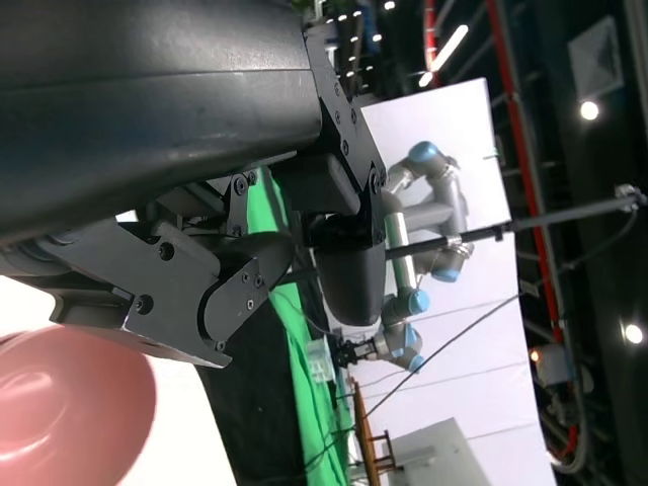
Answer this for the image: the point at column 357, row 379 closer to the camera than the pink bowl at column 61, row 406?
no
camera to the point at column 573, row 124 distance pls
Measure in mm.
approximately 3983 millimetres
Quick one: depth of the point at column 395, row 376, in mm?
approximately 2239 millimetres
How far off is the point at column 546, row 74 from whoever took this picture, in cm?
approximately 422.7 centimetres
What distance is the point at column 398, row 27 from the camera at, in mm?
approximately 5040 millimetres
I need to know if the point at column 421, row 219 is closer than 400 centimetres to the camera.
yes
